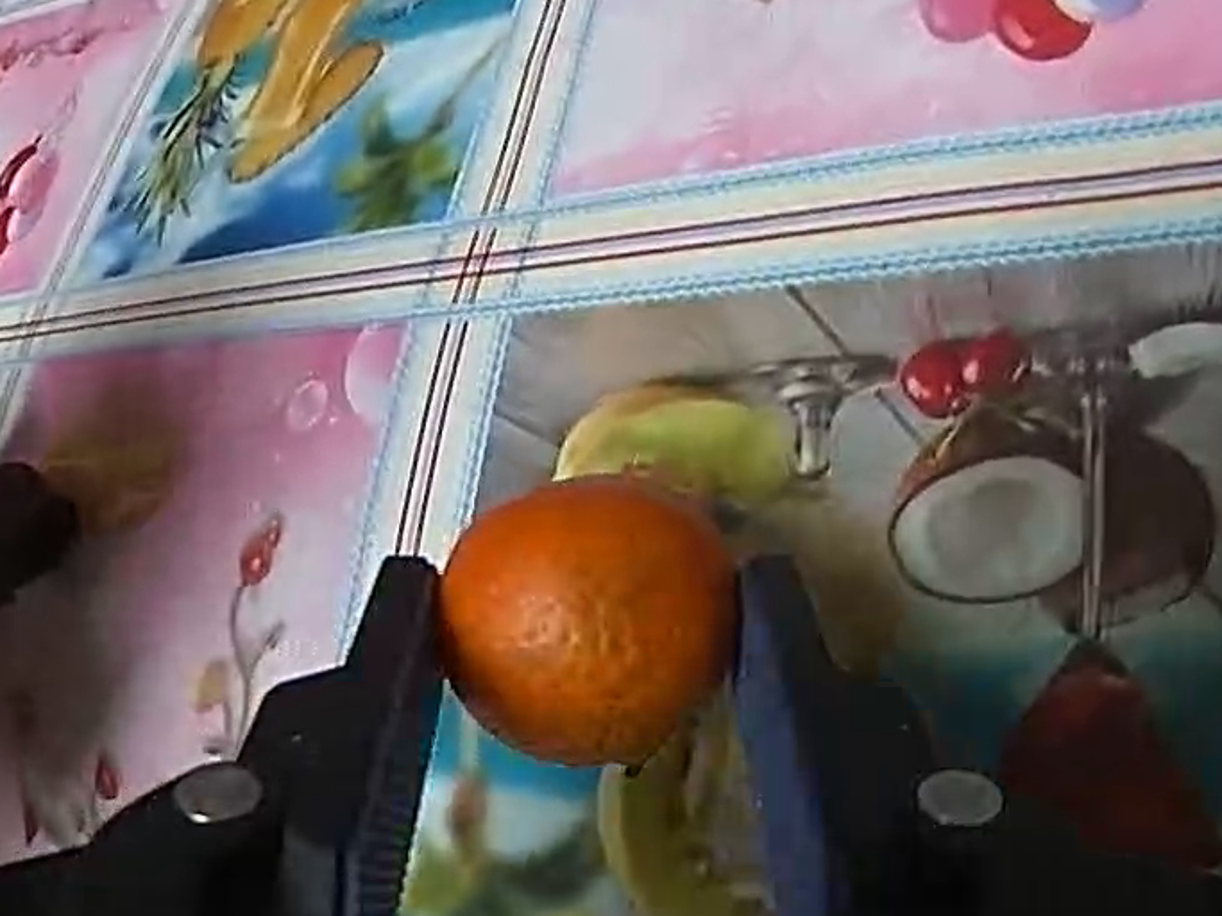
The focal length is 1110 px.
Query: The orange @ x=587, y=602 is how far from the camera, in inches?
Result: 4.2 inches
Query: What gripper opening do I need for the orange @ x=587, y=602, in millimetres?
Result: 30 millimetres
